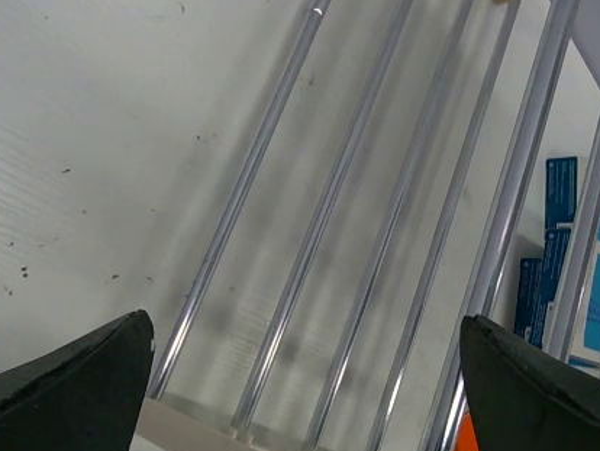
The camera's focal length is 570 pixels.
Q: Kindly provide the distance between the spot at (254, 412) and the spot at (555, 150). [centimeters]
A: It's about 44.1 centimeters.
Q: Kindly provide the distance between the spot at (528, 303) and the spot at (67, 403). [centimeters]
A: It's about 52.6 centimeters.
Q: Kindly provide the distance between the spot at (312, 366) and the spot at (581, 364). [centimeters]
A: It's about 28.2 centimeters.
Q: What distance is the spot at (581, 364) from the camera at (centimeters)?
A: Depth: 50.2 centimeters.
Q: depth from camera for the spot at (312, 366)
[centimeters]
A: Estimated at 37.7 centimeters.
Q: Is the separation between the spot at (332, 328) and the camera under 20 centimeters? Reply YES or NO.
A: NO
